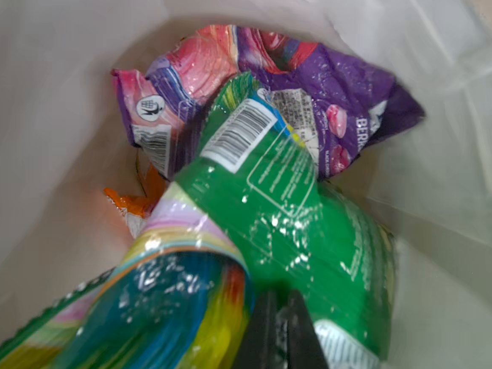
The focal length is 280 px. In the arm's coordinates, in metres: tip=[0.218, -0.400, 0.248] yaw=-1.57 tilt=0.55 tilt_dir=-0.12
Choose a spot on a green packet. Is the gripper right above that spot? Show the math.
Green packet: pixel (314, 246)
Spot straight below the gripper: (262, 209)
Gap right in the picture ≈ 0.015 m
Gap up in the picture ≈ 0.016 m (measured parallel to the ground, though from here the point appears below the landing spot)
Picture right, in the arm's axes = (cos(yaw), sin(yaw)) = (cos(-1.57), sin(-1.57)) = (0.001, -1.000)
Picture up, in the arm's axes = (-sin(yaw), cos(yaw)) = (1.000, 0.001)
Move = gap right × picture right + gap up × picture up = 0.015 × (0.001, -1.000) + 0.016 × (1.000, 0.001) = (0.016, -0.015) m
New position = tip + move = (0.218, -0.400) + (0.016, -0.015) = (0.234, -0.415) m
Distance to move = √(0.016² + (-0.015)²) = 0.022 m
Lined up (within 0.02 m)? 0.022 ≥ 0.02, so no
